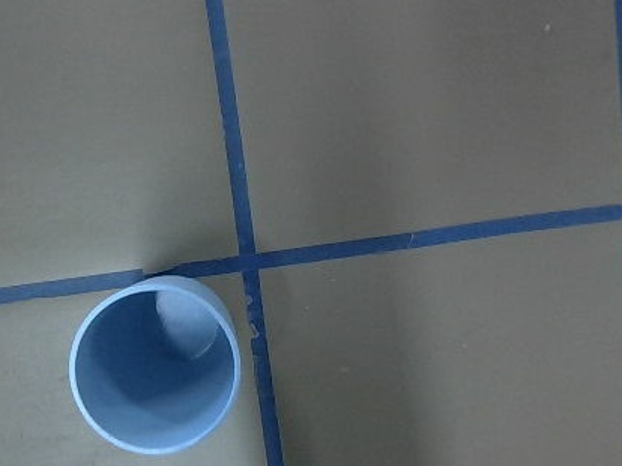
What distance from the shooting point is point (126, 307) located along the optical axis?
1.328ft

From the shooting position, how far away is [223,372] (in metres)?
0.38

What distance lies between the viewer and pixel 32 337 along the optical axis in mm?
409

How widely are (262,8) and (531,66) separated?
162mm

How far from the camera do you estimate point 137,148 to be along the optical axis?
0.41 meters

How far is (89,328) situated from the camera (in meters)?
0.32

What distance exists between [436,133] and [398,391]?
0.524ft

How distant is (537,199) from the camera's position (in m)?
0.43

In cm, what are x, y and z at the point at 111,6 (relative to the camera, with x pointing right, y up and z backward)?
(-11.4, 12.9, -40.1)

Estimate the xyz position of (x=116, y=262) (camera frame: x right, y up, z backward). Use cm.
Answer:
(-11.6, -1.7, -41.1)

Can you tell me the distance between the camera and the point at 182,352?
1.371ft

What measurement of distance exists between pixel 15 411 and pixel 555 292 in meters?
0.34

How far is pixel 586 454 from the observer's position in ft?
1.46

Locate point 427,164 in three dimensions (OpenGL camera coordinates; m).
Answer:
(0.070, 0.041, -0.424)

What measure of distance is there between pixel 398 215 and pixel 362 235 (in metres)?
0.03

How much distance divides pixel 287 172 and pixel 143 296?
0.375 feet

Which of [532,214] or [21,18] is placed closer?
[21,18]

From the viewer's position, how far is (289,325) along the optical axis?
42.4cm

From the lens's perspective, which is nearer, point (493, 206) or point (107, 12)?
point (107, 12)

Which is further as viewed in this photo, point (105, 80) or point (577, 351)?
point (577, 351)

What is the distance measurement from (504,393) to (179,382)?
202mm
